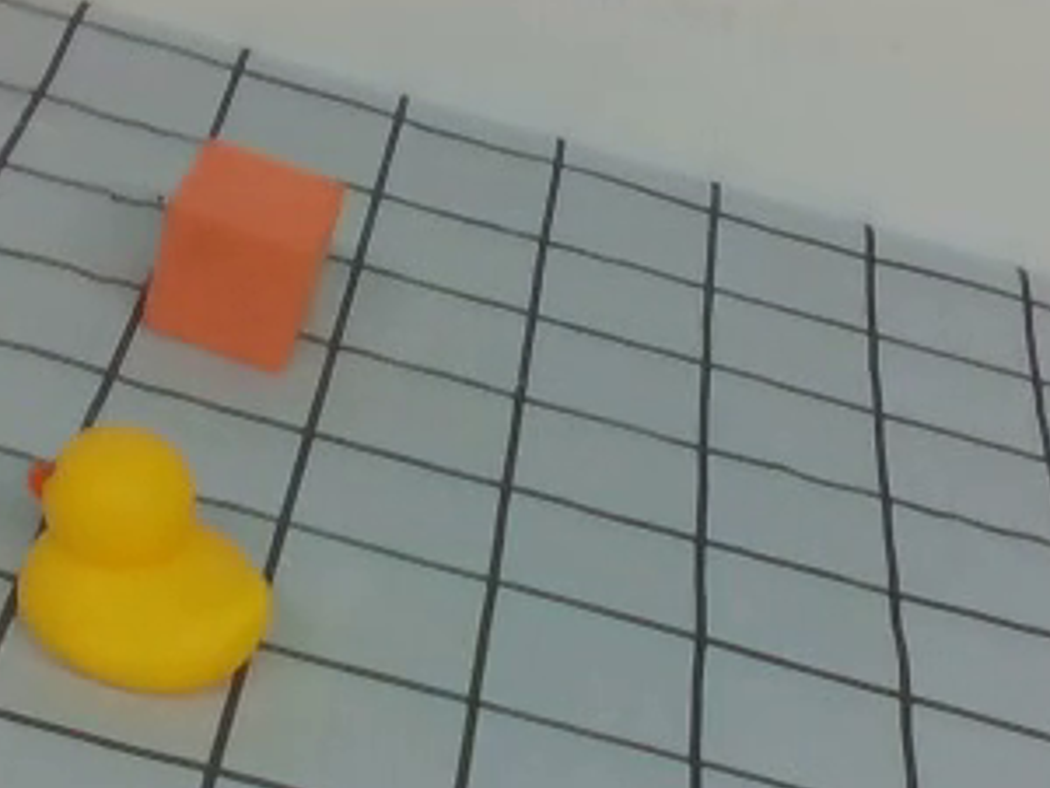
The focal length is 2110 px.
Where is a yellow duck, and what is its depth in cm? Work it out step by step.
Location: (134, 572)
Edges: (53, 468), (204, 688)
Apparent size = sqrt((204 - 53)^2 + (688 - 468)^2) = 267 px
Physical size: about 5.1 cm
Depth = focal length * physical size / apparent size = 2110 * 5.1 / 267 = 40.3 cm
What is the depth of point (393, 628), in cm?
44.6
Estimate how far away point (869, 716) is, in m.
0.465
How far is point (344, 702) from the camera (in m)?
0.425
